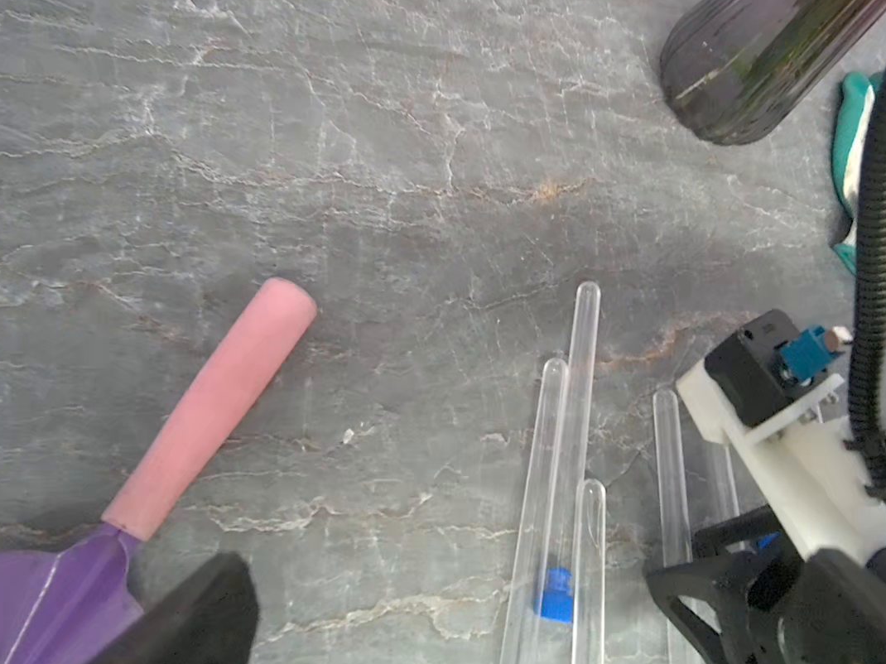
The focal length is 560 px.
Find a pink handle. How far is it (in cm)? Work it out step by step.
Pixel: (250, 354)
Edges: (186, 393), (234, 428)
Size in the image = sqrt((234 - 186)**2 + (428 - 393)**2) = 59 px
True size ~ 2.2 cm
Distance = focal length * true size / size in the image = 560 * 2.2 / 59 = 20.9 cm
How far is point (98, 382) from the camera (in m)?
0.221
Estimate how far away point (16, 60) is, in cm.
24.6
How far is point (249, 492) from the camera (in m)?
0.229
